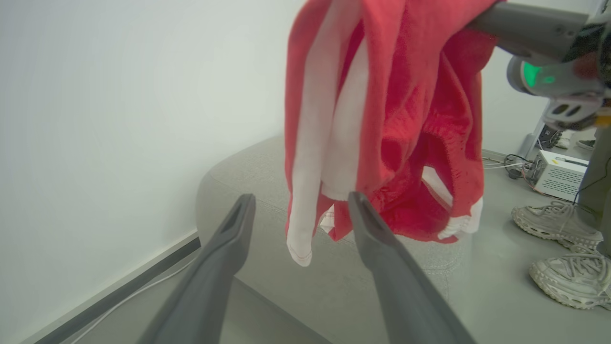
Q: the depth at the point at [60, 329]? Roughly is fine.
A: approximately 49 centimetres
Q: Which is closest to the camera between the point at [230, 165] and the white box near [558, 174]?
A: the point at [230, 165]
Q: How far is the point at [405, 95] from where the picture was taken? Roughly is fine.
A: approximately 13 centimetres
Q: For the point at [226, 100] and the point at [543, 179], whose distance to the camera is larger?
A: the point at [543, 179]
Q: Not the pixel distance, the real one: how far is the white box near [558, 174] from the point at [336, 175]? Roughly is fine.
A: approximately 142 centimetres
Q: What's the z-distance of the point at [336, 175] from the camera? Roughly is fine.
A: approximately 13 centimetres
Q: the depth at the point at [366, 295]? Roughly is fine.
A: approximately 35 centimetres
